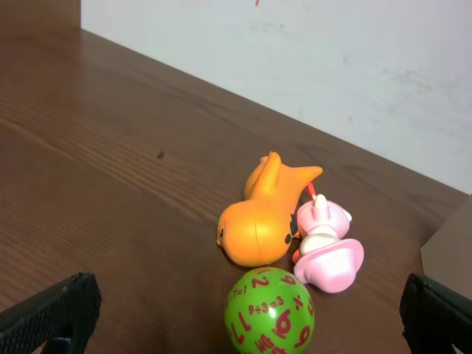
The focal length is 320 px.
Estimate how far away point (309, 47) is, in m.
0.548
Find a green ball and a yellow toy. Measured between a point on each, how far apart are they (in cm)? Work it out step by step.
Green ball: at (269, 318), depth ~ 21.0 cm
Yellow toy: at (257, 230), depth ~ 27.4 cm
Gap across the image ~ 4.8 cm
Depth gap = 27.4 - 21.0 = 6.4 cm
Straight-line distance = sqrt(gap across the image**2 + depth gap**2) = sqrt(4.8**2 + 6.4**2) = 8.0 cm
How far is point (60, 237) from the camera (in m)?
0.275
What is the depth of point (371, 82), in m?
0.543
